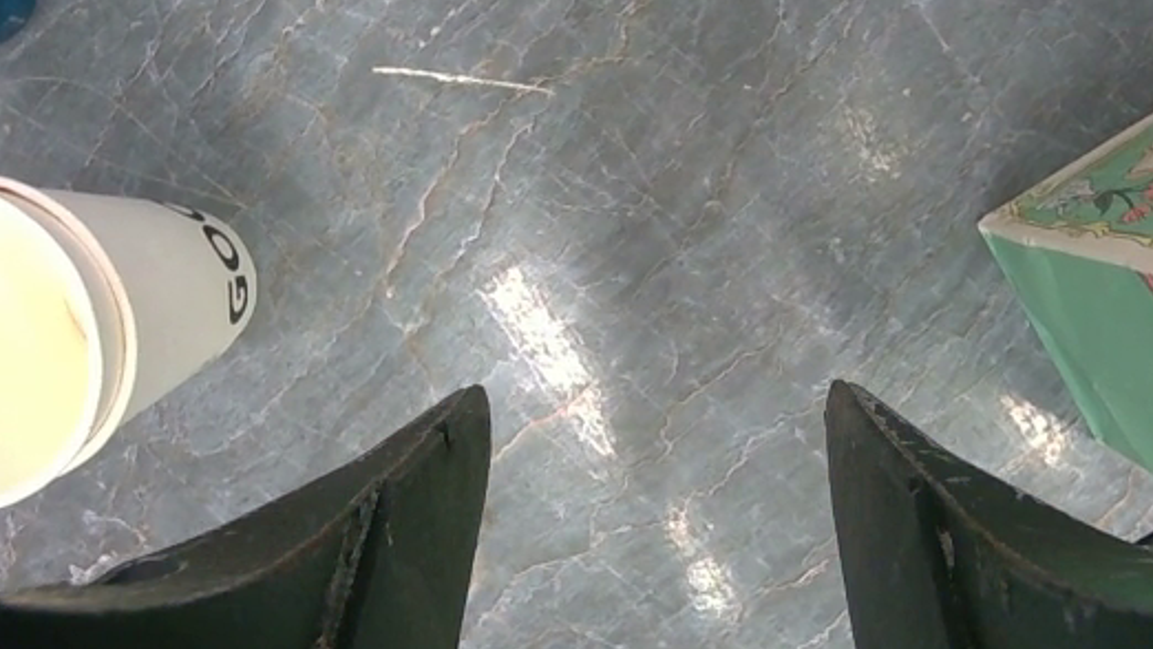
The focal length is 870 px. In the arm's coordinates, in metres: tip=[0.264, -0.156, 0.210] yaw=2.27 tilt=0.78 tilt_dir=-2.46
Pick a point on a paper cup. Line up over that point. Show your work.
Paper cup: pixel (23, 330)
Where the gripper would land: (655, 289)
Gap right in the picture ~ -0.161 m
Gap up in the picture ~ 0.004 m
Picture right, in the arm's axes = (cos(yaw), sin(yaw)) = (cos(2.27), sin(2.27)) = (-0.644, 0.765)
Picture up, in the arm's axes = (-sin(yaw), cos(yaw)) = (-0.765, -0.644)
Move = gap right * picture right + gap up * picture up = -0.161 * (-0.644, 0.765) + 0.004 * (-0.765, -0.644) = (0.101, -0.126) m
Target = tip + move = (0.264, -0.156) + (0.101, -0.126) = (0.365, -0.282) m
Length of the move = sqrt(0.101**2 + (-0.126)**2) = 0.161 m
Lined up before moving (within 0.02 m)? 0.161 >= 0.02, so no
